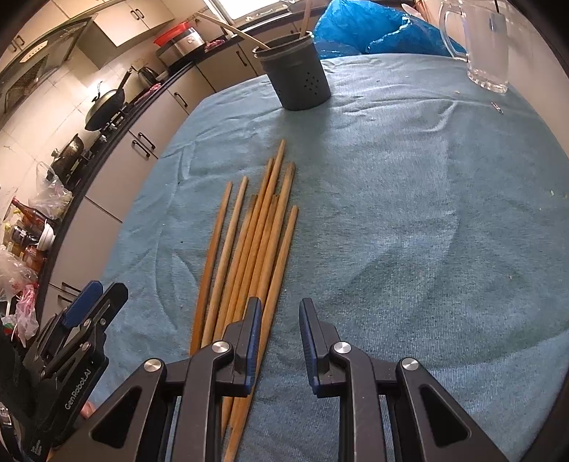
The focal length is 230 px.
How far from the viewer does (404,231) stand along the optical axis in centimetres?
14.7

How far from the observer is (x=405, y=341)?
0.365 feet

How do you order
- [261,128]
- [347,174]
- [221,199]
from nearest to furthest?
[347,174] → [221,199] → [261,128]

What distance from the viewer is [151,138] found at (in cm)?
94.4

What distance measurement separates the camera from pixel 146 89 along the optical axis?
4.143 ft

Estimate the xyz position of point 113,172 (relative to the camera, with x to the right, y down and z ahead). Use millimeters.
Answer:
(-761, -278, 770)

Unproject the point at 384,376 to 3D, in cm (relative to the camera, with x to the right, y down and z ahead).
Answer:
(3.7, 5.2, 6.2)

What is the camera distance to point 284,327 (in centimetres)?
14.6

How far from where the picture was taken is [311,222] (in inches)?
7.12

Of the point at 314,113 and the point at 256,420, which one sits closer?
the point at 256,420

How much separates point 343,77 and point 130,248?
0.424 meters

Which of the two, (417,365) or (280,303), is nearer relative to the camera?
(417,365)

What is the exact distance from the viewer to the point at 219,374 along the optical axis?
0.064m

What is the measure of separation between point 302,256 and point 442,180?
0.137 metres

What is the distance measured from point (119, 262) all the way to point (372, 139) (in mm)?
372

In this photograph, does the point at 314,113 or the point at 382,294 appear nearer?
the point at 382,294

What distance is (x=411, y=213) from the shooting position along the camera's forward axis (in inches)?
5.98

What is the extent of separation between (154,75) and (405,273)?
1958 millimetres

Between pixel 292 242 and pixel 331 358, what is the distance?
0.371 ft

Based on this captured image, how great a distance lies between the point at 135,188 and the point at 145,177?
8.0cm

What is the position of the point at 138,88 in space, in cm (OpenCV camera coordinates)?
(-113.2, -116.4, 123.2)

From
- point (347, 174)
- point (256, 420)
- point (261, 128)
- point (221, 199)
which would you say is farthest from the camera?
point (261, 128)

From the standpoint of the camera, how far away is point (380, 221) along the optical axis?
0.159 meters
